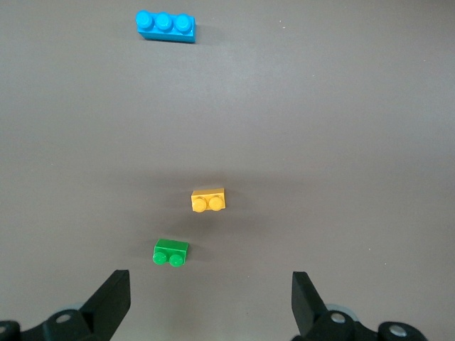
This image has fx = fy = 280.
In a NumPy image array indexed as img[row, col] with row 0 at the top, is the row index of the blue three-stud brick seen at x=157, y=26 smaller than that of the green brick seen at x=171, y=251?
yes

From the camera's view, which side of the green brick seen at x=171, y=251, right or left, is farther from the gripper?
left

